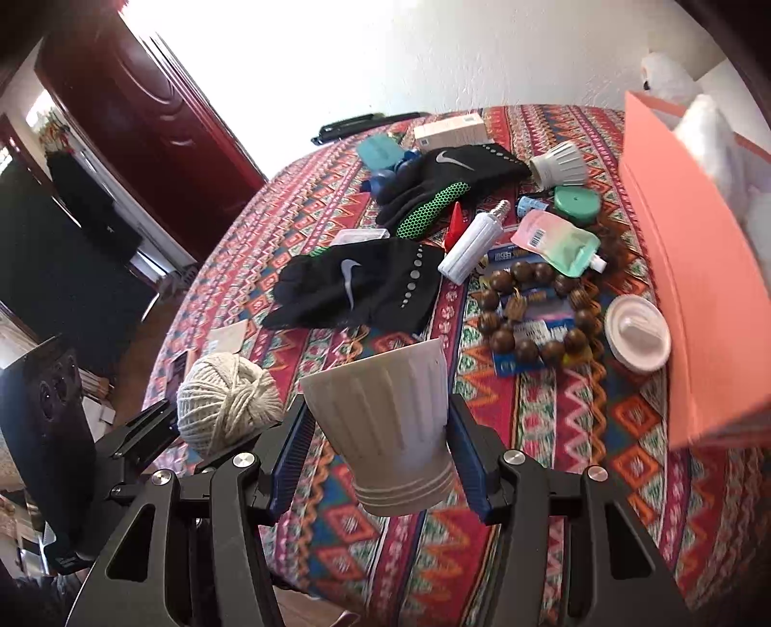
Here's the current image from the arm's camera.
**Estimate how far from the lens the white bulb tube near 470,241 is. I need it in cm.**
About 26.0 cm.

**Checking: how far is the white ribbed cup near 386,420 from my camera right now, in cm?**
About 9.1 cm.

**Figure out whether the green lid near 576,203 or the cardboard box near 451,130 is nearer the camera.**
The green lid.

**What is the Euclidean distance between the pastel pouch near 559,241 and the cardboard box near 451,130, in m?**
About 0.291 m.

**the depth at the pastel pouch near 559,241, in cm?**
About 22.7 cm.

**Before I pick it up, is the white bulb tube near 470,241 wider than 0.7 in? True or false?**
True.

